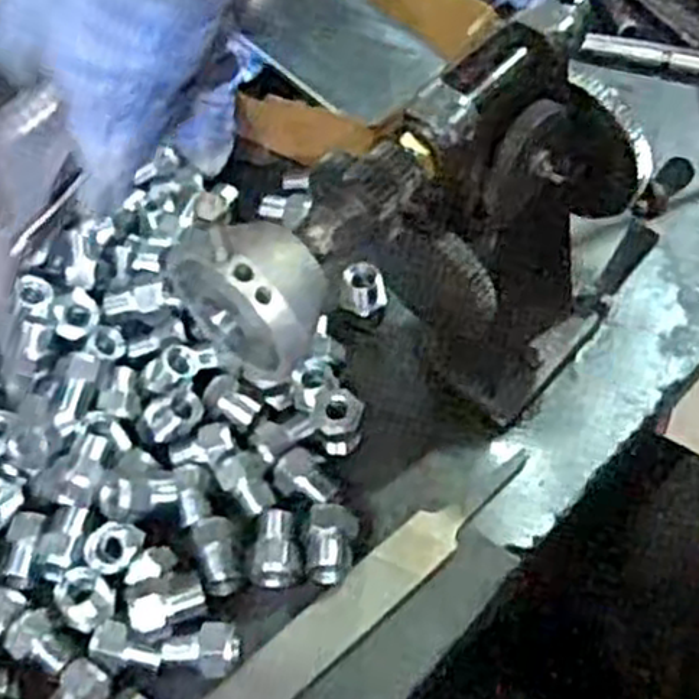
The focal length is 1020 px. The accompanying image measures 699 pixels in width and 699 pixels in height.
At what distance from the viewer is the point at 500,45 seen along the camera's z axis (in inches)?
15.28

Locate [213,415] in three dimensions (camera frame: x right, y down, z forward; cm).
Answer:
(-6.2, 3.0, 47.4)

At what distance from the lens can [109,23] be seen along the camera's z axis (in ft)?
0.969

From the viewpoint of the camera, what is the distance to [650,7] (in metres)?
0.656

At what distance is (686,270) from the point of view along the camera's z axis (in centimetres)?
53.2

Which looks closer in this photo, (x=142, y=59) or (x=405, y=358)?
(x=142, y=59)

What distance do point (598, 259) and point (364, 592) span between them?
0.729 feet

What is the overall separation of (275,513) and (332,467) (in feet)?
0.130

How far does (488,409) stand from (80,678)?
0.212 m

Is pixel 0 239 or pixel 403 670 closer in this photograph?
pixel 0 239

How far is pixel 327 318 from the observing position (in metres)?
0.496

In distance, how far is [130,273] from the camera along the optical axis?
20.20 inches

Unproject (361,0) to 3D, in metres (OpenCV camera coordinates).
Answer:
(0.007, -0.207, 0.600)

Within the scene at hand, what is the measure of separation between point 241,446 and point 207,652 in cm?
9.1

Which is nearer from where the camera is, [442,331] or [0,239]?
[0,239]

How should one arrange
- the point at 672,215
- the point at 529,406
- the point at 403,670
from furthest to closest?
the point at 672,215 > the point at 529,406 > the point at 403,670

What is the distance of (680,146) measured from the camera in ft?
1.900

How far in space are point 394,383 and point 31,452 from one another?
0.166 m

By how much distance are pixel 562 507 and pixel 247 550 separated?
0.141 metres

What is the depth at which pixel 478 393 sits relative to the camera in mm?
489

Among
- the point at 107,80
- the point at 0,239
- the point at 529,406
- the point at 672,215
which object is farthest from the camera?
the point at 672,215

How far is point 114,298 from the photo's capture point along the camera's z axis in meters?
0.501

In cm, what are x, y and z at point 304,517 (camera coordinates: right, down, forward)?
(-1.9, 7.3, 44.8)
